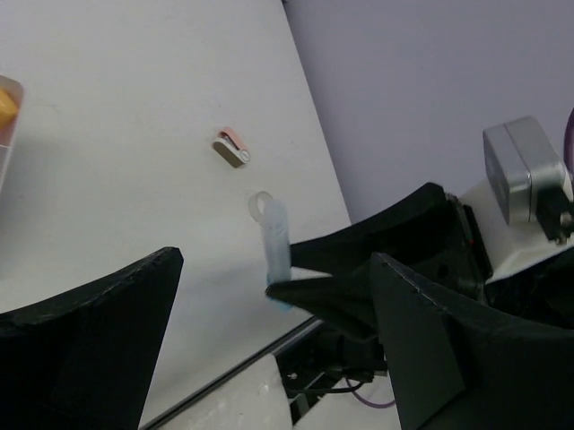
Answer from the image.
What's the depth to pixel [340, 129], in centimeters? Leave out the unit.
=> 84.4
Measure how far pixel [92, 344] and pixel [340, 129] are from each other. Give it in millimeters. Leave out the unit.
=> 816
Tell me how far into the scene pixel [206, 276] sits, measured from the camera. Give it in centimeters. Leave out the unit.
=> 50.2
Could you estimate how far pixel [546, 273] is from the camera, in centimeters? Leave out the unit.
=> 21.7
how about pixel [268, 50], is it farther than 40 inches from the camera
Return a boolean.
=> false
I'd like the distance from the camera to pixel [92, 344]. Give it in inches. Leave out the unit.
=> 3.4
